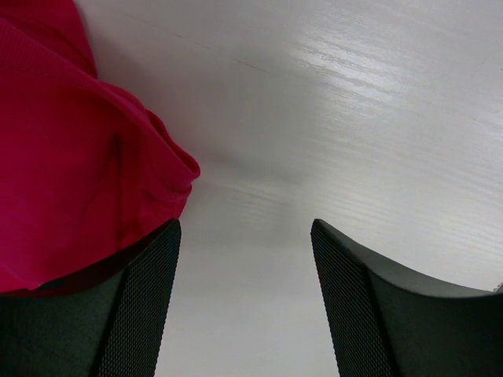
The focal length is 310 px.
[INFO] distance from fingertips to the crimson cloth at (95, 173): 77mm
